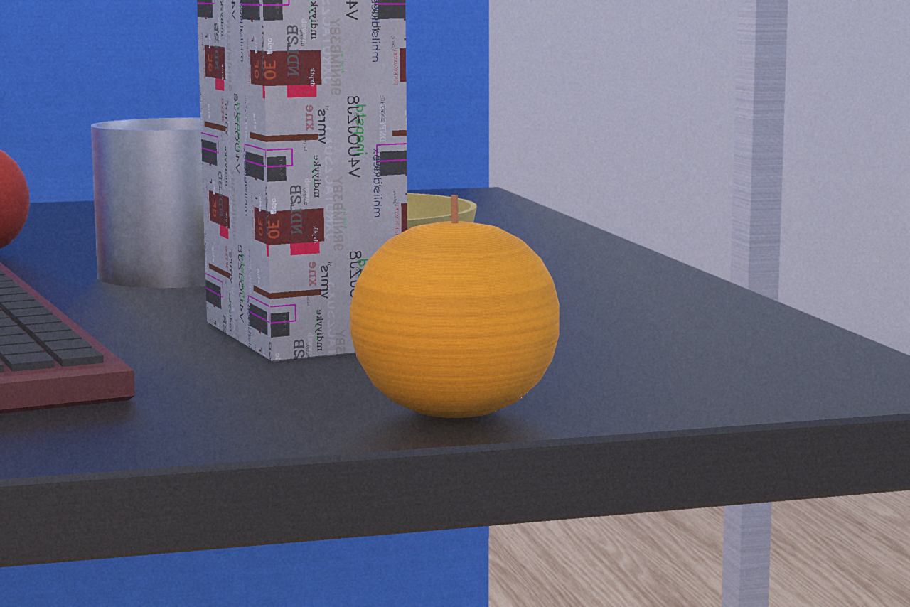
Less than 2000mm from the camera: is that where the mug located at [148, 202] is? (yes/no) yes
camera to point [772, 17] distance pls
Answer in mm. Number only. 2015
Depth estimate for point [414, 233], please. Answer in mm. Number only. 614
Which has the larger distance to the camera, point [784, 601] or point [272, 109]? point [784, 601]
Distance from point [772, 17] to the mug located at [148, 202]? Answer in mm. Number only. 1278
quick q: point [188, 60] under 2900mm from the cam? (yes/no) yes
Looking at this photo, what's the depth of point [463, 202]? Answer in mm. Number only. 911
Need depth of point [846, 523] from the camera. Answer in mm. Number only. 2922
